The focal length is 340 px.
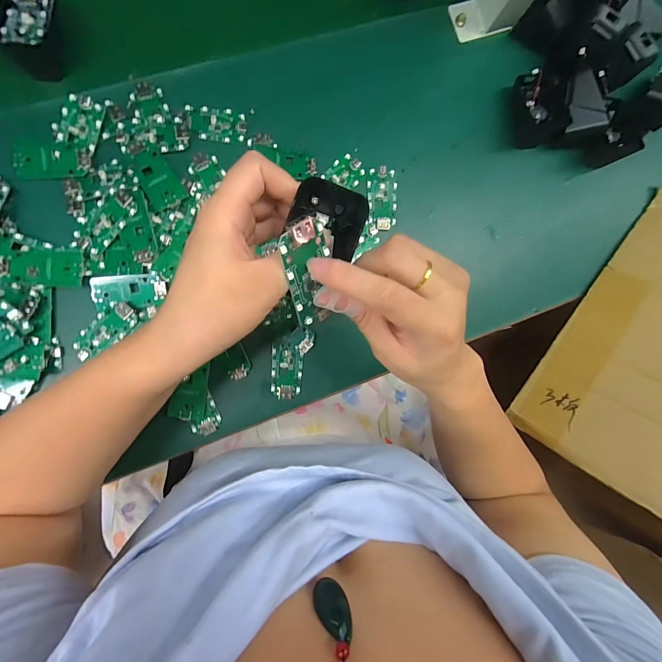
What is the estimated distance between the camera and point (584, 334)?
362 mm

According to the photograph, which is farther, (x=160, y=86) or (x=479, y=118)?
(x=479, y=118)

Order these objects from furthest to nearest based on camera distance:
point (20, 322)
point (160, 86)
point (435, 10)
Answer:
point (435, 10)
point (160, 86)
point (20, 322)

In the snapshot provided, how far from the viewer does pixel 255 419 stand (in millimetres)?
338

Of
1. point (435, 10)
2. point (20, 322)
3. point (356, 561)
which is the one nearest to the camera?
point (356, 561)

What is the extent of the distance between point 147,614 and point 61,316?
27.9 cm

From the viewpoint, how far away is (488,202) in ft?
1.213

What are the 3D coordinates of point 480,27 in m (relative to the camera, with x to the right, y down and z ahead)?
(0.160, -0.324, 0.363)

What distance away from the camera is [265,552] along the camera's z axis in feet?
0.535

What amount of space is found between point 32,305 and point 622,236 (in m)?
0.607

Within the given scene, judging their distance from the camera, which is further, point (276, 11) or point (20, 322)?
point (276, 11)

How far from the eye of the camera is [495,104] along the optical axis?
1.205 feet

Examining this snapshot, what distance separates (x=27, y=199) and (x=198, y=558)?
340 mm

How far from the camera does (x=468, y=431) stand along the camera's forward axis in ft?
0.839

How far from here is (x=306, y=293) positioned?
0.644ft

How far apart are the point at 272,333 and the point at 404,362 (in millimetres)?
167

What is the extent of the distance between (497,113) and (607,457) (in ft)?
1.207

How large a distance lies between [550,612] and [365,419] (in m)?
0.256

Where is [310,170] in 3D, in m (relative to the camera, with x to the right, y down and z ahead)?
(-0.020, -0.159, 0.337)

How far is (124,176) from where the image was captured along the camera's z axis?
0.312 m

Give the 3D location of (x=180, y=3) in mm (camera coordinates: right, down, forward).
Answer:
(-168, -366, 380)

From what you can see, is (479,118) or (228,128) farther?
(479,118)

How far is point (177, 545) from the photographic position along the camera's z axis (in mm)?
163
